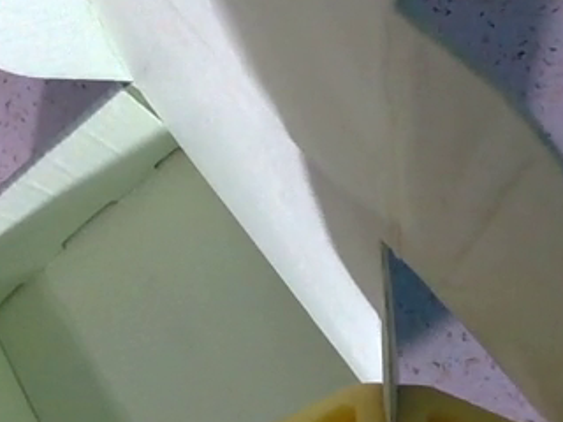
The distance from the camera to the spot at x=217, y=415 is 239 mm.
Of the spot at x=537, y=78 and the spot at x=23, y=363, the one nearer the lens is the spot at x=537, y=78.
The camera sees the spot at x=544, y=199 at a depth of 60 mm.
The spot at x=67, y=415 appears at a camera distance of 259 mm.
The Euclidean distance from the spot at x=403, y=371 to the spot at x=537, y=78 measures 106 mm.
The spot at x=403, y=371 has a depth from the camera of 220 mm.
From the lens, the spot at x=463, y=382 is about 212 mm away.
